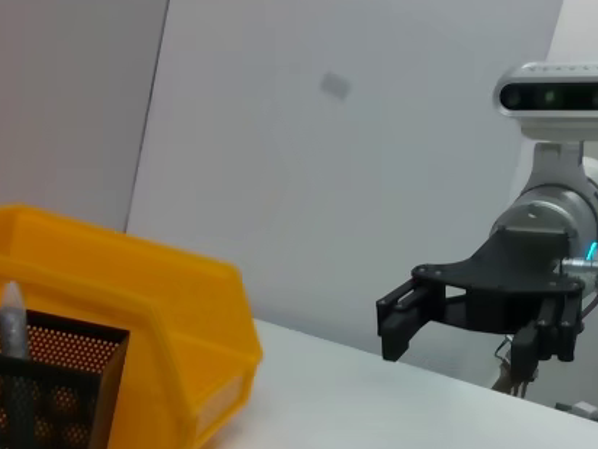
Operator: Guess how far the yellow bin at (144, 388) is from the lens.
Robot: 52.7 cm
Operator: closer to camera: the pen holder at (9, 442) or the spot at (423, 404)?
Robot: the pen holder at (9, 442)
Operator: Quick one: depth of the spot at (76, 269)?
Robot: 67.4 cm
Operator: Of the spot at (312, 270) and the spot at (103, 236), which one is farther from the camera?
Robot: the spot at (312, 270)
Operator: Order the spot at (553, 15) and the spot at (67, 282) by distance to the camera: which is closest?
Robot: the spot at (67, 282)
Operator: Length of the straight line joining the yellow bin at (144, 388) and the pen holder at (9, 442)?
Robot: 11.1 cm
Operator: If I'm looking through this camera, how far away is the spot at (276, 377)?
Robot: 79.3 cm
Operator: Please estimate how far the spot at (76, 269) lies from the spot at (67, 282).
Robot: 14.5 cm
